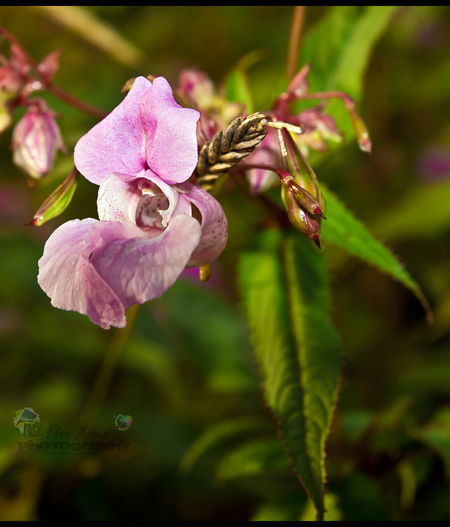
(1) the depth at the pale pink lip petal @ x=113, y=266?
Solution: 9.8 centimetres
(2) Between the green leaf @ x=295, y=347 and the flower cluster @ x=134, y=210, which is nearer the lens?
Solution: The flower cluster
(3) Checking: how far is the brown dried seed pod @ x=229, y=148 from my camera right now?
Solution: 10.3 centimetres
